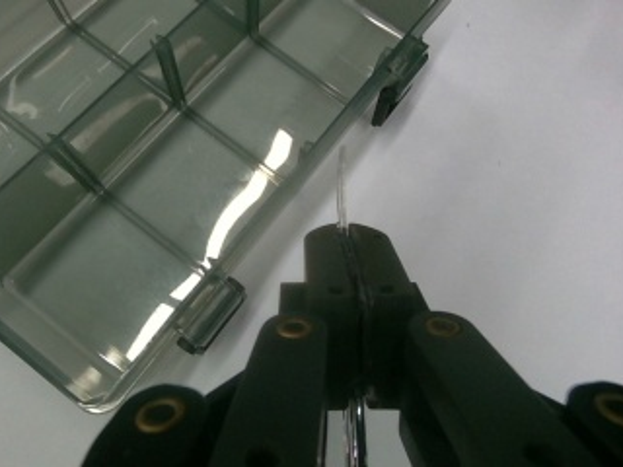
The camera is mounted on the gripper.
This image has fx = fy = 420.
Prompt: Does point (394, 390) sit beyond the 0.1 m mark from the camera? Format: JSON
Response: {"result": false}

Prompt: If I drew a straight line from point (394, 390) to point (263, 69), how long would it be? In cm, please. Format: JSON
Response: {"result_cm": 15.3}

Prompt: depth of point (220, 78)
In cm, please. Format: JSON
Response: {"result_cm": 18.3}

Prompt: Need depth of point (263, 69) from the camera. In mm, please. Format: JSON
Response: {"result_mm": 187}

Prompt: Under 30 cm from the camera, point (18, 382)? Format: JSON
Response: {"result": true}

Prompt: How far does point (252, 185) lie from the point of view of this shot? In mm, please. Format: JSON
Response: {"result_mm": 174}

